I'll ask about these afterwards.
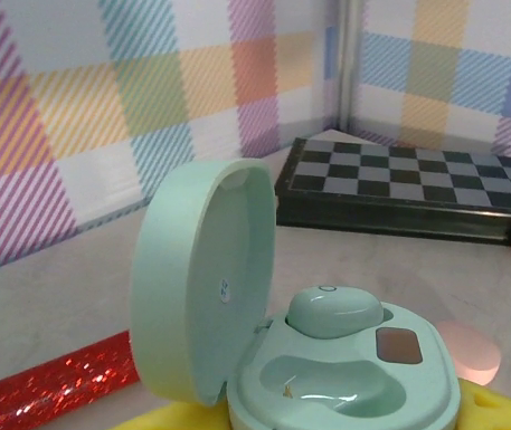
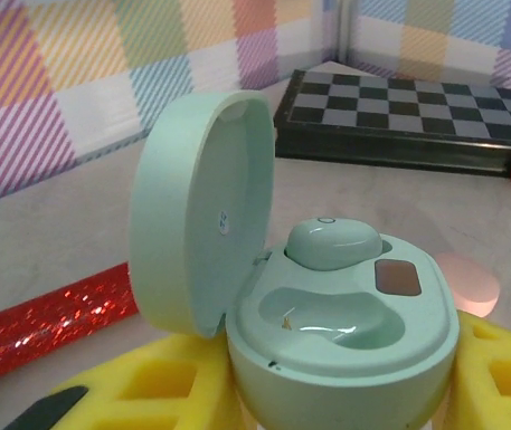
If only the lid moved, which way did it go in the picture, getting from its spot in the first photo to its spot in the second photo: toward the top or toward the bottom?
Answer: Toward the top
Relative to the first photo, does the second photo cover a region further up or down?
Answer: Down
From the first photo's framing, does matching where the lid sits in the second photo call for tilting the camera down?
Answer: Yes
